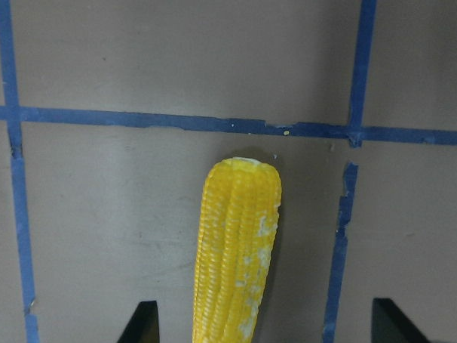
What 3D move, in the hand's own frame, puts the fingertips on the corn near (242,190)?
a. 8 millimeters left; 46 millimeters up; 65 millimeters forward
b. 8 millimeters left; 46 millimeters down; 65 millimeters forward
a
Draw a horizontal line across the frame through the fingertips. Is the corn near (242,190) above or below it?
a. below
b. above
b
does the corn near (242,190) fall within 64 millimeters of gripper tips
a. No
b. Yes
a
